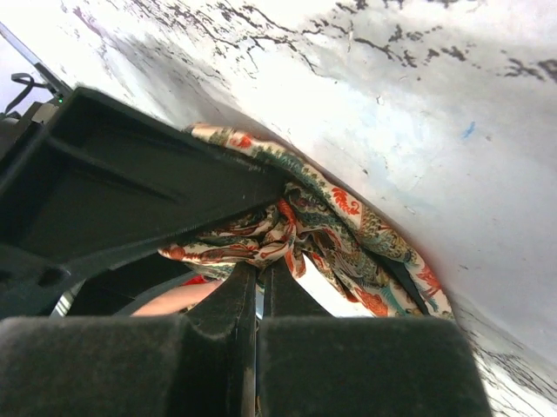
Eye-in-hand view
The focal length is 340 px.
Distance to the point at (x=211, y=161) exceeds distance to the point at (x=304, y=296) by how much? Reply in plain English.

Something like 3.4 cm.

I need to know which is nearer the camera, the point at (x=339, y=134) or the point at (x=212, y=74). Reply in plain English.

The point at (x=339, y=134) is nearer the lens.

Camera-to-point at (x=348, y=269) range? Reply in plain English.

Maybe 12.8 cm.

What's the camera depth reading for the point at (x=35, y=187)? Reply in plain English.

Looks like 10.7 cm.

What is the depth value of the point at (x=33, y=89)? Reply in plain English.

About 53.1 cm.

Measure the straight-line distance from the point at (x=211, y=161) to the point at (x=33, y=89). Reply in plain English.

Estimated: 57.2 cm.

